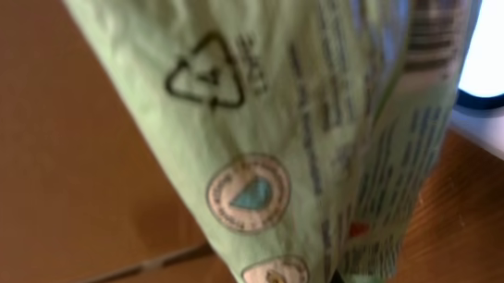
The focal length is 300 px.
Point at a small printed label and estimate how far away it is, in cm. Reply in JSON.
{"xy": [249, 190], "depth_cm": 5.5}
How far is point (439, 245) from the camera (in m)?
0.188
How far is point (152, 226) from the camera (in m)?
0.481
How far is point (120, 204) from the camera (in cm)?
37.7
